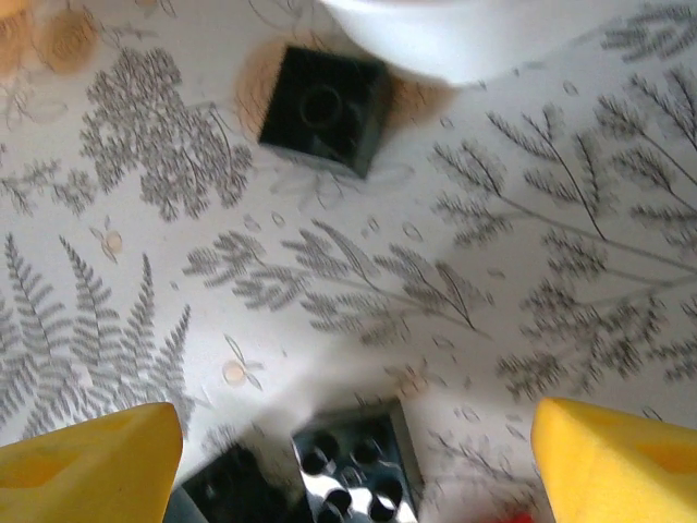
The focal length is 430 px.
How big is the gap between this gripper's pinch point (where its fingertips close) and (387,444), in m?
0.032

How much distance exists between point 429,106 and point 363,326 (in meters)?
0.076

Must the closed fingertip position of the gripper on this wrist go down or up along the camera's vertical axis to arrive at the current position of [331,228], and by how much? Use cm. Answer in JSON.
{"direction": "up", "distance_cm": 4.7}

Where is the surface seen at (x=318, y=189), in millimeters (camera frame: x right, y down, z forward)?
(-12, -25, 148)

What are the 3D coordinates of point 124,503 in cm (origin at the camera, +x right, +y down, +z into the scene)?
(-3.9, 4.2, 7.3)

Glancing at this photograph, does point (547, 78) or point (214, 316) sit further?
point (214, 316)

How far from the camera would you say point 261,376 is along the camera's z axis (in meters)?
0.151

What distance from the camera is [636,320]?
4.78 inches

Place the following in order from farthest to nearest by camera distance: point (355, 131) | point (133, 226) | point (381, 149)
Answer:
point (133, 226)
point (381, 149)
point (355, 131)

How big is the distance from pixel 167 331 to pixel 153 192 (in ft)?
0.179

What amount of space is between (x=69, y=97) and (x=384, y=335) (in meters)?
0.166

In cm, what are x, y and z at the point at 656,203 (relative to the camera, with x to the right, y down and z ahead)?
(8.8, -1.7, 12.1)

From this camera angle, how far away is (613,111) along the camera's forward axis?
0.410ft

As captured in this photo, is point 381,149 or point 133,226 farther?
point 133,226

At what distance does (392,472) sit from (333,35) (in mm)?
143

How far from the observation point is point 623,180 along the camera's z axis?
0.124m

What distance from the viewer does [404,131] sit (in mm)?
141

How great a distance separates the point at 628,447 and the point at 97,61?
21.7 cm

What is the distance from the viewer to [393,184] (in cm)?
14.1

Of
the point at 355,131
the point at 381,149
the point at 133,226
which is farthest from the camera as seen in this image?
the point at 133,226

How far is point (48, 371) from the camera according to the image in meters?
0.176

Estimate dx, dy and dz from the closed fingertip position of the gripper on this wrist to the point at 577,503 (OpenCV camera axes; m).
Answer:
(0.040, 0.009, -0.016)

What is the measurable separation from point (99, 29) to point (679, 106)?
8.39 inches

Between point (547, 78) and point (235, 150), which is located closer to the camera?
point (547, 78)

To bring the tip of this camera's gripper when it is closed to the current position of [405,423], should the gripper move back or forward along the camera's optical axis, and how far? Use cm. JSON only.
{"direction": "forward", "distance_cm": 4.3}

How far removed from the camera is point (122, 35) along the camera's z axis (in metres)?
0.172

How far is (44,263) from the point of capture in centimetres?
17.9
